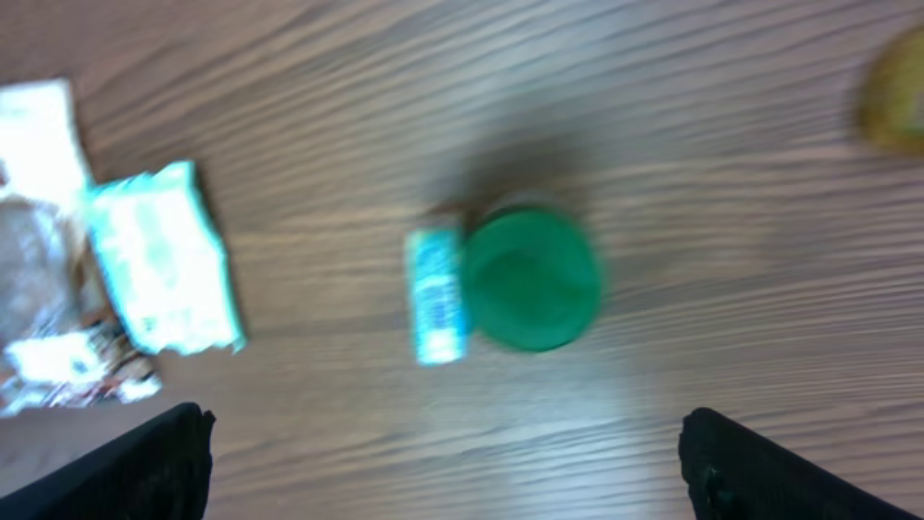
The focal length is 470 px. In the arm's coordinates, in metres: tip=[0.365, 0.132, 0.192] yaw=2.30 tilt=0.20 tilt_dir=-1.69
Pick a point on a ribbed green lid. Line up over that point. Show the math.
Ribbed green lid: at (530, 267)
Where the gripper would land: (494, 265)
Error right in the picture ≈ 0.016 m
Error up in the picture ≈ -0.001 m
Picture right, in the arm's axes = (cos(yaw), sin(yaw)) = (cos(2.30), sin(2.30)) = (-0.666, 0.746)
Picture up, in the arm's axes = (-sin(yaw), cos(yaw)) = (-0.746, -0.666)
Move = error right * picture right + error up * picture up = 0.016 * (-0.666, 0.746) + (-0.001) * (-0.746, -0.666) = (-0.010, 0.013) m
New position = tip + move = (0.365, 0.132) + (-0.010, 0.013) = (0.355, 0.145) m
Distance to move = sqrt((-0.010)^2 + 0.013^2) = 0.016 m
Lined up before the move (within 0.02 m)? 0.016 < 0.02, so yes
